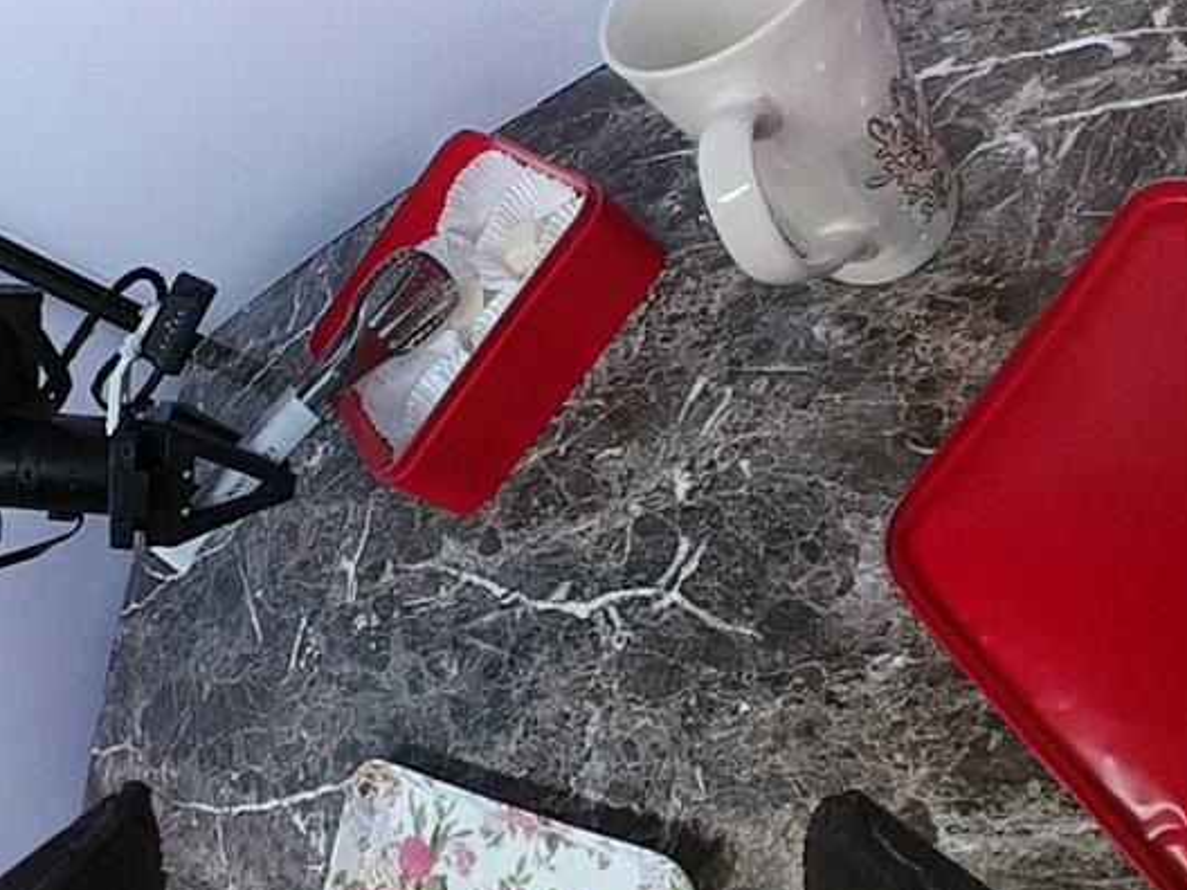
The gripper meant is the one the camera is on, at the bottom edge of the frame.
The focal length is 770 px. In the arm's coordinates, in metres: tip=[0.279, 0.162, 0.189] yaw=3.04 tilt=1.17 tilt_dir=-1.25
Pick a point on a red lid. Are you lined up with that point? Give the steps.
Red lid: at (1057, 533)
Going straight down, the gripper lands at: (880, 833)
Error right in the picture ≈ 0.079 m
Error up in the picture ≈ 0.077 m
Picture right, in the arm's axes = (cos(yaw), sin(yaw)) = (cos(3.04), sin(3.04)) = (-0.995, 0.101)
Picture up, in the arm's axes = (-sin(yaw), cos(yaw)) = (-0.101, -0.995)
Move = error right × picture right + error up × picture up = 0.079 × (-0.995, 0.101) + 0.077 × (-0.101, -0.995) = (-0.086, -0.069) m
Goal = tip + move = (0.279, 0.162) + (-0.086, -0.069) = (0.193, 0.093) m
Length of the move = √((-0.086)² + (-0.069)²) = 0.110 m
Lined up (within 0.02 m)? 0.110 ≥ 0.02, so no
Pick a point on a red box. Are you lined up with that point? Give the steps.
Red box: at (599, 275)
Going straight down, the gripper lands at: (880, 833)
Error right in the picture ≈ -0.068 m
Error up in the picture ≈ 0.258 m
Picture right, in the arm's axes = (cos(yaw), sin(yaw)) = (cos(3.04), sin(3.04)) = (-0.995, 0.101)
Picture up, in the arm's axes = (-sin(yaw), cos(yaw)) = (-0.101, -0.995)
Move = error right × picture right + error up × picture up = -0.068 × (-0.995, 0.101) + 0.258 × (-0.101, -0.995) = (0.042, -0.264) m
Goal = tip + move = (0.279, 0.162) + (0.042, -0.264) = (0.321, -0.102) m
Length of the move = √(0.042² + (-0.264)²) = 0.267 m
Lined up (within 0.02 m)? 0.267 ≥ 0.02, so no
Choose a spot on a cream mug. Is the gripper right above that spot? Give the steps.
Cream mug: at (794, 196)
Going straight down, the gripper lands at: (880, 833)
Error right in the picture ≈ 0.042 m (as if seen from straight overhead; perspective puts the point's pixel left of the landing spot)
Error up in the picture ≈ 0.190 m
Picture right, in the arm's axes = (cos(yaw), sin(yaw)) = (cos(3.04), sin(3.04)) = (-0.995, 0.101)
Picture up, in the arm's axes = (-sin(yaw), cos(yaw)) = (-0.101, -0.995)
Move = error right × picture right + error up × picture up = 0.042 × (-0.995, 0.101) + 0.190 × (-0.101, -0.995) = (-0.061, -0.185) m
Goal = tip + move = (0.279, 0.162) + (-0.061, -0.185) = (0.218, -0.023) m
Length of the move = √((-0.061)² + (-0.185)²) = 0.195 m
Lined up (within 0.02 m)? 0.195 ≥ 0.02, so no
